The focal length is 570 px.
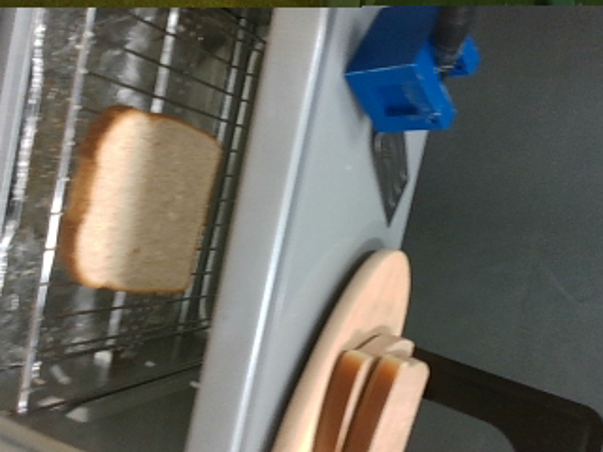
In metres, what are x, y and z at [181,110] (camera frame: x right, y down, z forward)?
(-0.091, -0.080, 0.409)

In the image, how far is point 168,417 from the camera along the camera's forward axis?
34.9cm

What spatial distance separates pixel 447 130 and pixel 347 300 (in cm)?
31.3

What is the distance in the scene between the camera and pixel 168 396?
0.374 metres

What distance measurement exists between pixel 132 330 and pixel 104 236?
0.136 metres

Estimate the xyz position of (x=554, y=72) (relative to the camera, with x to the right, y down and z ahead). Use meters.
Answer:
(0.222, -0.137, 0.528)

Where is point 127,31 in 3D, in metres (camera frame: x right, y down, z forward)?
(-0.121, -0.128, 0.385)

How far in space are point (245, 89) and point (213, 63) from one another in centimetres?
4.9

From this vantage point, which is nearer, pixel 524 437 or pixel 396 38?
pixel 396 38

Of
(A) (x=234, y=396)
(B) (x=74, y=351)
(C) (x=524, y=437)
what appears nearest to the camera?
(A) (x=234, y=396)

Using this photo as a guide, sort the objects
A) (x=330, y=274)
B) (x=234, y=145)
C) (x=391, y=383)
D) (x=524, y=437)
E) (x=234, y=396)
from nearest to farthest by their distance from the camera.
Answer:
1. (x=234, y=396)
2. (x=391, y=383)
3. (x=330, y=274)
4. (x=524, y=437)
5. (x=234, y=145)

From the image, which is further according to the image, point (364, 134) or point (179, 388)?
point (179, 388)

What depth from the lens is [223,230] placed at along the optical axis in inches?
19.81

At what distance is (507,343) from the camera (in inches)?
20.95

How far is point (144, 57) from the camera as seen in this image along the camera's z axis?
0.392 meters

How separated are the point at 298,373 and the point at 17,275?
18.2cm

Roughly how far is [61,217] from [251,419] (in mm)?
138

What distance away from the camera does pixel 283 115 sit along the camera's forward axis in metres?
0.261

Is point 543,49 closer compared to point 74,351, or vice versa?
point 74,351

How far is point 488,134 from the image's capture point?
0.554 m

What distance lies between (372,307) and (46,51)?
236 millimetres

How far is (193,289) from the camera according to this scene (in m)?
0.498

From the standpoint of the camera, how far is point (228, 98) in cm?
48.4
